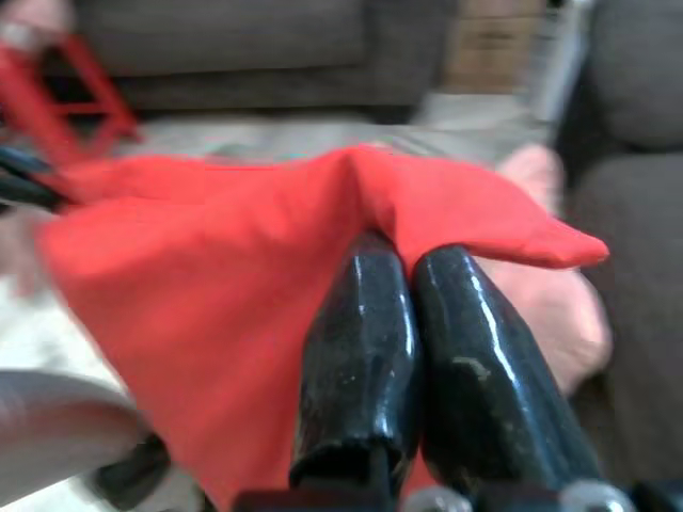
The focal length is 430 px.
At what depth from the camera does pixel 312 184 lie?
104 mm

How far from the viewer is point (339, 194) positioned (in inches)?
3.89

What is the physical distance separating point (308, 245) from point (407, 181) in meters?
0.034

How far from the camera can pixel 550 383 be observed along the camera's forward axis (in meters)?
0.059

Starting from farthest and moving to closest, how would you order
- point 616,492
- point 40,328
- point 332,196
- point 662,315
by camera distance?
point 40,328
point 662,315
point 332,196
point 616,492

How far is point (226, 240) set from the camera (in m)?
0.121

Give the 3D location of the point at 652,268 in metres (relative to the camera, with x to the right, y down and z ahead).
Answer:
(0.350, 0.020, 0.483)

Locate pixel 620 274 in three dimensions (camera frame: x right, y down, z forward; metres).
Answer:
(0.328, 0.029, 0.505)

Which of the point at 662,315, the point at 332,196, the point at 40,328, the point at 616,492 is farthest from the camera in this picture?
the point at 40,328

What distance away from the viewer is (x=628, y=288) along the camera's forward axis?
1.617 feet

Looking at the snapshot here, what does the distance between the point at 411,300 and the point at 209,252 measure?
0.256 ft

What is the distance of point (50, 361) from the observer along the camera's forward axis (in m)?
0.846

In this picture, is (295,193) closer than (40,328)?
Yes

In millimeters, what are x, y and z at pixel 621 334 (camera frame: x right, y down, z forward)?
(316, 95, 485)

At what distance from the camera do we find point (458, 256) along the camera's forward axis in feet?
0.217

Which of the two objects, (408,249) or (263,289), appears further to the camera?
(263,289)

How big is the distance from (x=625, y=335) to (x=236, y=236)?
510mm

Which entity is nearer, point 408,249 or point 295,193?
point 408,249

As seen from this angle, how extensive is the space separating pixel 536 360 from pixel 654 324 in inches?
20.04

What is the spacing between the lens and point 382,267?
65mm

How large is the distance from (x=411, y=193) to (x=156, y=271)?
0.091 meters

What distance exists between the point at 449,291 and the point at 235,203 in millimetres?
78

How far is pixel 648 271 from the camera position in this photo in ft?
1.589
